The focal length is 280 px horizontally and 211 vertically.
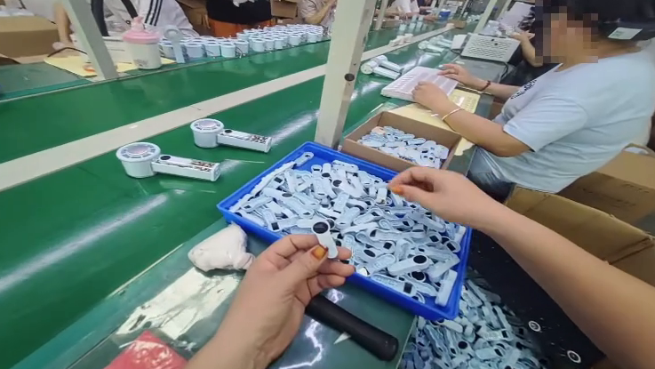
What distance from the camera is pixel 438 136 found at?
1.985ft

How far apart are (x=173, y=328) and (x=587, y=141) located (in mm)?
970

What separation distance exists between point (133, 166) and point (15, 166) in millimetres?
173

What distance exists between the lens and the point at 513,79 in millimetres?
2022

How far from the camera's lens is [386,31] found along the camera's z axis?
7.078 ft

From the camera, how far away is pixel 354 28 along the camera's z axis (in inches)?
12.84

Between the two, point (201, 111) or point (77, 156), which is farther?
point (201, 111)

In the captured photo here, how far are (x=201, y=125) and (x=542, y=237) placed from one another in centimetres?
56.0

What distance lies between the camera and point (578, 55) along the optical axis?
1.908 feet

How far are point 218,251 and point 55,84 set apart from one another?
2.831 feet

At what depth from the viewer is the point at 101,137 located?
1.792 feet

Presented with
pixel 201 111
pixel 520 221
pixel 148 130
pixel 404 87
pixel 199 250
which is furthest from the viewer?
pixel 404 87

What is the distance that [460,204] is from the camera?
0.30 m

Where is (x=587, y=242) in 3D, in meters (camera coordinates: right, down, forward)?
(0.835, 0.239, 0.955)

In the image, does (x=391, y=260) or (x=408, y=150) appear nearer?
(x=391, y=260)

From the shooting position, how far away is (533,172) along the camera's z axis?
833mm

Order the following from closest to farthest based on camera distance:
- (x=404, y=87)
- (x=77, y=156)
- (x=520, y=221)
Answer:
(x=520, y=221), (x=77, y=156), (x=404, y=87)

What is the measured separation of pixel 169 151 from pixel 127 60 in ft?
1.96

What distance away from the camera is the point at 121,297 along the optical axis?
342 mm

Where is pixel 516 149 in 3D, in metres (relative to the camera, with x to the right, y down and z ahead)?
(0.441, -0.108, 0.641)

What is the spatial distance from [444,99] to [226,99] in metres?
0.60

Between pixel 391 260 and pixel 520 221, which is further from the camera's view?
pixel 391 260

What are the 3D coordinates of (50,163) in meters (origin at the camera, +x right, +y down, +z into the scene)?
(-0.461, -0.048, 0.473)
